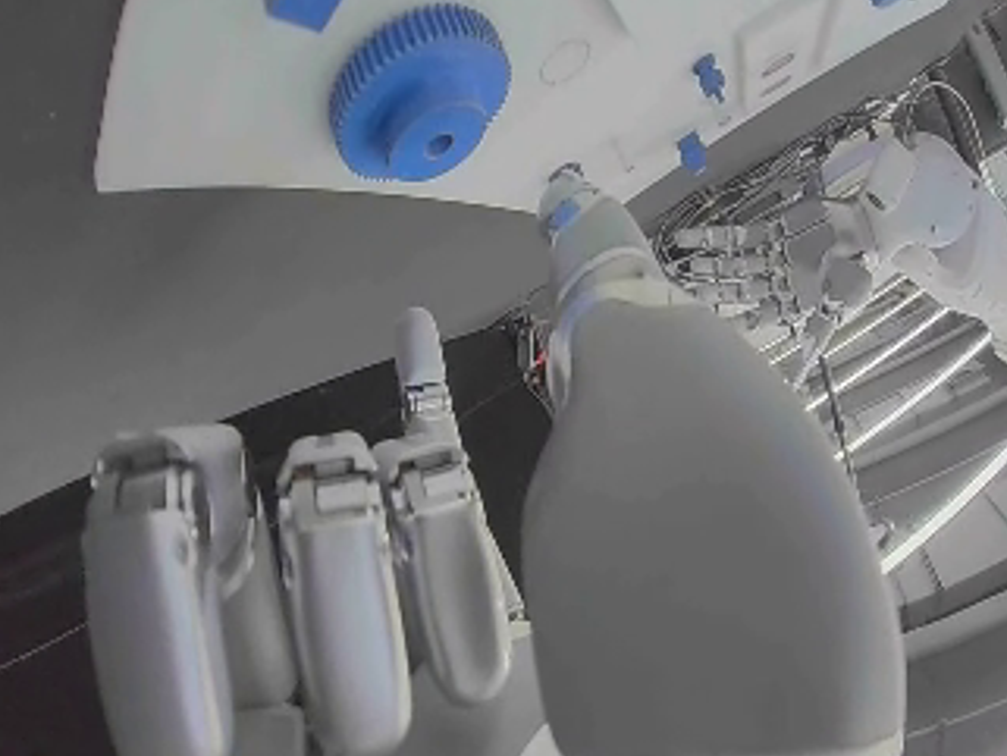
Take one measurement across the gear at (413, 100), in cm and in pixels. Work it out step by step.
Actual size ≈ 5.9 cm
Edges: (348, 166), (492, 22)
Apparent size = √((492 - 348)² + (166 - 22)²) = 204 px
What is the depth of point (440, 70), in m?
0.11
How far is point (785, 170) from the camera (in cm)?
56.3
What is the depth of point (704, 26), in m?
0.17
